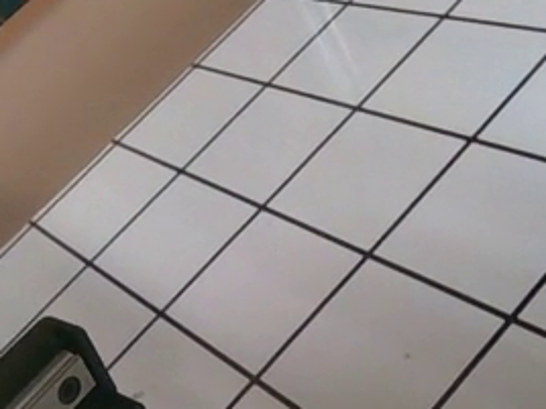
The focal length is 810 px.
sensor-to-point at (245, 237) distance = 538 mm
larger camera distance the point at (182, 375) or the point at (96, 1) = the point at (96, 1)
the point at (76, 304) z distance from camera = 563 mm
